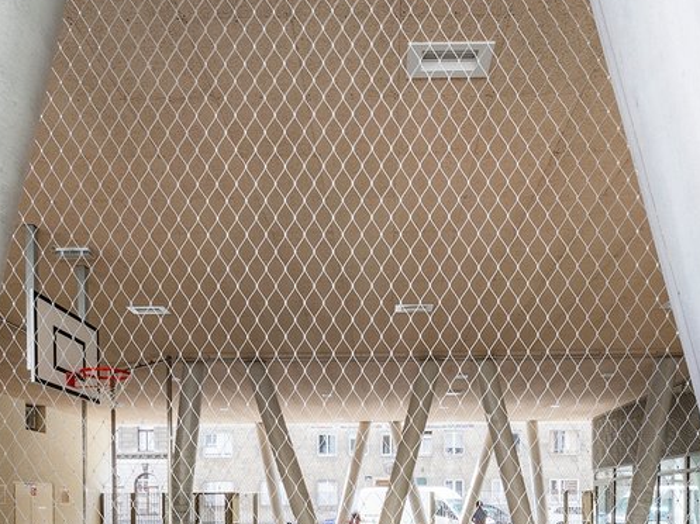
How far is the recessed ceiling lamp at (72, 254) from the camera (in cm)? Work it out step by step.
Opposite edges: (56, 255), (94, 254)
True span ≈ 29.7 cm
Span in pixels = √((94 - 56)² + (255 - 254)²) = 38 px
Focal length ≈ 800 px
Depth = focal length × true span / span in pixels = 800 × 29.7 / 38 = 625.3 cm
